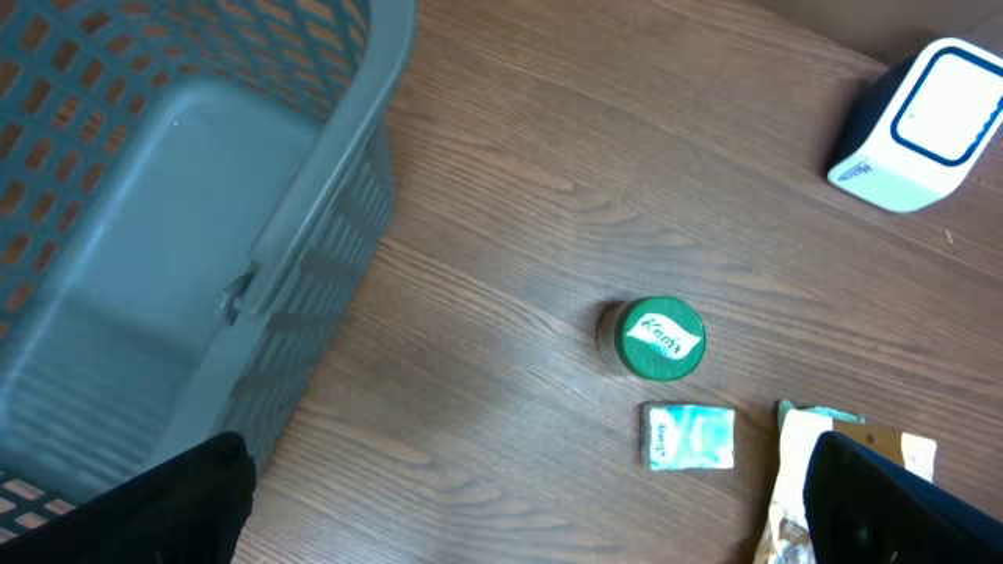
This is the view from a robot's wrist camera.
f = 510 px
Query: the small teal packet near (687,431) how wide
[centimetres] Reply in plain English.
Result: My estimate is 5.4 centimetres.
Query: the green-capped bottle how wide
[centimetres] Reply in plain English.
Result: My estimate is 6.3 centimetres.
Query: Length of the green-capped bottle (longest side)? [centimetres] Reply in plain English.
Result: I make the green-capped bottle about 9.0 centimetres.
